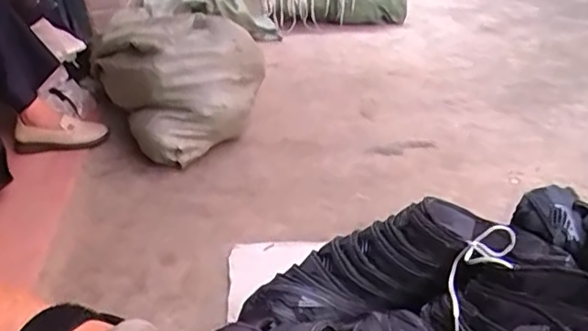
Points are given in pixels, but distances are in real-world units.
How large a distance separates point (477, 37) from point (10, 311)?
273.0cm

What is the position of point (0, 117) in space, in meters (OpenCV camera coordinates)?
(-0.876, -0.143, 1.718)

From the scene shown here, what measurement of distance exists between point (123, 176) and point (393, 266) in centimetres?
91.9

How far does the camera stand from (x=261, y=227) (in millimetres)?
1300

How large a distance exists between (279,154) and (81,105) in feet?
2.127

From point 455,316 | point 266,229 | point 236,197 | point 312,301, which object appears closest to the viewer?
point 455,316

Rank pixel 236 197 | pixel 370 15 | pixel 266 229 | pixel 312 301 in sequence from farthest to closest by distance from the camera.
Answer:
pixel 370 15 → pixel 236 197 → pixel 266 229 → pixel 312 301

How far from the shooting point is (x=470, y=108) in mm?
1733

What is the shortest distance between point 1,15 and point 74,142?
1.263 ft

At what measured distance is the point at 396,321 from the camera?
0.776m

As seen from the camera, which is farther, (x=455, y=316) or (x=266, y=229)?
(x=266, y=229)

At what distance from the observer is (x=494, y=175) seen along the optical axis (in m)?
1.329

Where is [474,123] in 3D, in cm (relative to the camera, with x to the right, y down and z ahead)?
(54.9, -12.7, 170.5)

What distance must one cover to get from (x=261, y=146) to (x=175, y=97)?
299 millimetres

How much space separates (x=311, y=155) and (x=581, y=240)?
88.5 centimetres

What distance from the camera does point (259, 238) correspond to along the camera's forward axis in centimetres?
124.9

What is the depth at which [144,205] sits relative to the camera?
1388mm

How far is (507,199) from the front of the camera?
1.303 m

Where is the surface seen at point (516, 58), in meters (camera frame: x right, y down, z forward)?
(0.962, -0.465, 2.414)

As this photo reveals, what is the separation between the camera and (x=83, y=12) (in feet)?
7.833

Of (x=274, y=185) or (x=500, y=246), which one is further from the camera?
(x=274, y=185)

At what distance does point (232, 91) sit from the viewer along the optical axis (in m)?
1.522

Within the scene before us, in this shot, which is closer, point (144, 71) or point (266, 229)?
point (266, 229)
